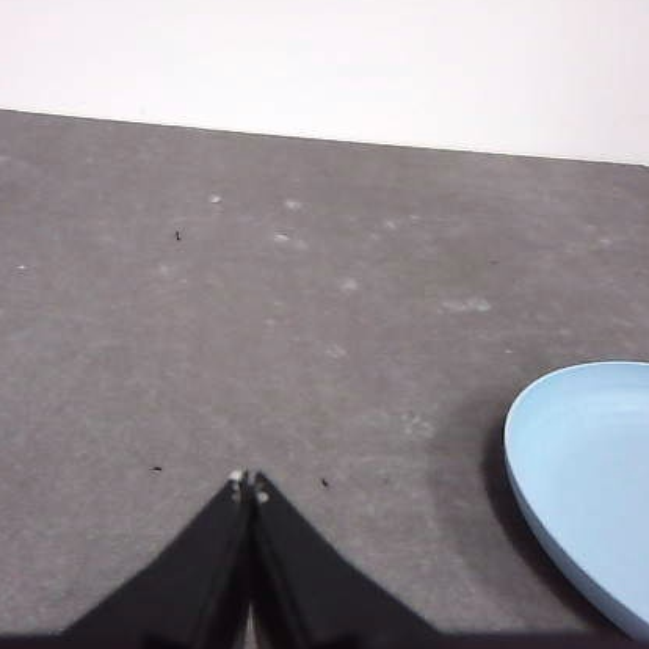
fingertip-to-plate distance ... 260 mm
